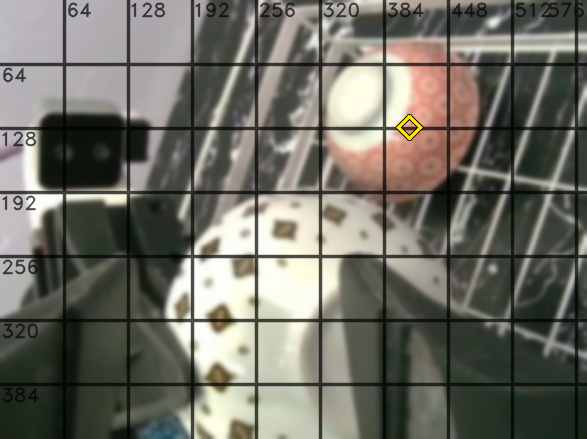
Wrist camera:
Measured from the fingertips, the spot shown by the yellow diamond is 237 millimetres away.
